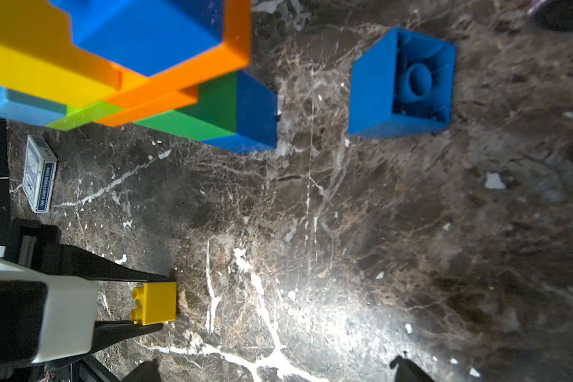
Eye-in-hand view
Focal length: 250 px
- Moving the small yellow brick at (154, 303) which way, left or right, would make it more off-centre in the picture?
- Left.
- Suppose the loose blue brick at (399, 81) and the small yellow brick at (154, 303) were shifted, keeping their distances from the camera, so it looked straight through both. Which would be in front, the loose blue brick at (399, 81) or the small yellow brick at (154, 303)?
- The loose blue brick.
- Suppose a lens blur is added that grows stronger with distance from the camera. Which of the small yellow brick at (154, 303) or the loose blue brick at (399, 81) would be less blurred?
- The loose blue brick.
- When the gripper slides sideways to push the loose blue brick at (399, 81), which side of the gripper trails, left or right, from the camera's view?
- Left.
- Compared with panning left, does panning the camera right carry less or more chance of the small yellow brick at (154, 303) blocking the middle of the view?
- Less.
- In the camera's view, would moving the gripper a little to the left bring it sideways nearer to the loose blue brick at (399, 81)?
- No.
